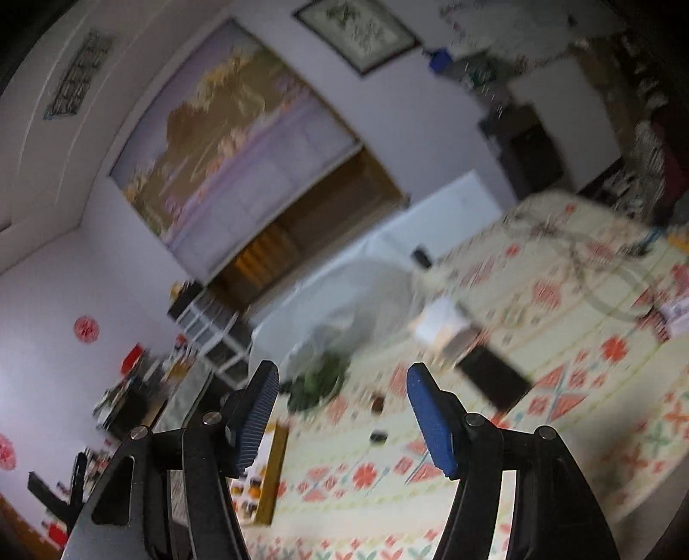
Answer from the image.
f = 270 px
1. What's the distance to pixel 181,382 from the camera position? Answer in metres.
1.61
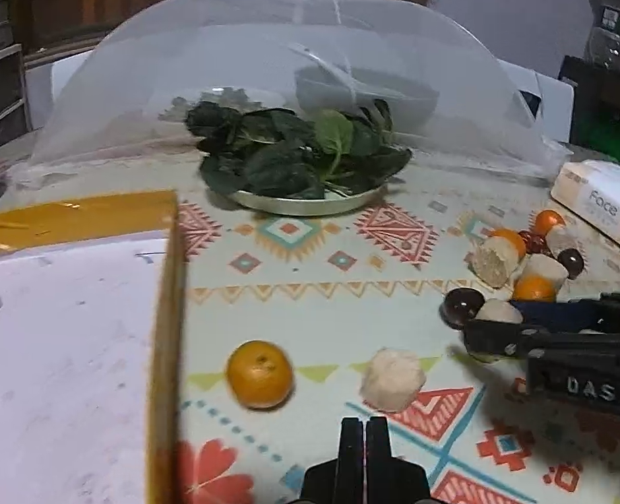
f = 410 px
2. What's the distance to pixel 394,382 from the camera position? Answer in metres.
0.19
